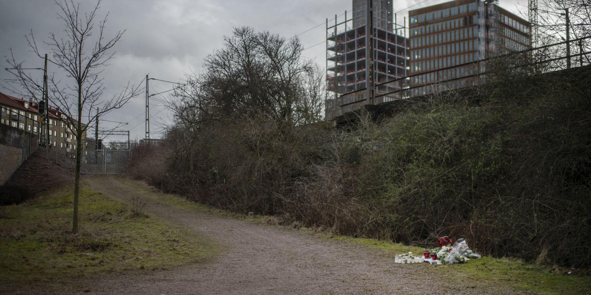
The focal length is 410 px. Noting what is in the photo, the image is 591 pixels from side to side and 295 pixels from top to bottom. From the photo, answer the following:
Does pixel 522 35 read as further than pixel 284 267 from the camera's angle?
Yes

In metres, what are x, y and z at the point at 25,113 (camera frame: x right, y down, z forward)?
(-11.60, -1.45, 17.78)

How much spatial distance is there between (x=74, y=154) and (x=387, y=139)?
26455 millimetres

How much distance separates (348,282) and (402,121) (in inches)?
300

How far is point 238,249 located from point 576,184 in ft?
23.3

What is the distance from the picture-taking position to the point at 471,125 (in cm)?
1142

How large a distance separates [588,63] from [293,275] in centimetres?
734

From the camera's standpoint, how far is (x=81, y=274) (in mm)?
6168

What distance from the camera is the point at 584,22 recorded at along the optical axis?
829cm

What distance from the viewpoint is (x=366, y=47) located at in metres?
16.1

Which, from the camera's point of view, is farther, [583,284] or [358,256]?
[358,256]

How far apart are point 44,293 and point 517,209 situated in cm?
899

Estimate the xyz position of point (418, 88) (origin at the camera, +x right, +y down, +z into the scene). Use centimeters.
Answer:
(496, -237, 1670)

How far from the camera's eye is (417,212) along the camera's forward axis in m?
10.8

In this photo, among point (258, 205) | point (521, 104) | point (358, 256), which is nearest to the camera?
point (358, 256)

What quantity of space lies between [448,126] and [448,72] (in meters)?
5.27

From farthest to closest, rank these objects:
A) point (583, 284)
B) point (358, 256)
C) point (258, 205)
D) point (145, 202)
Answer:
1. point (145, 202)
2. point (258, 205)
3. point (358, 256)
4. point (583, 284)

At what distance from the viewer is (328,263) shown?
7617 millimetres

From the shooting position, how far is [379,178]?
12062mm

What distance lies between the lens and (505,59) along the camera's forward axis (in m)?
11.3

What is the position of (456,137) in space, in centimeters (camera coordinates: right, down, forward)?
(439, -28, 1131)

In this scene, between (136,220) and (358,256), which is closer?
(358,256)

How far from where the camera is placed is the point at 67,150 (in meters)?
30.3
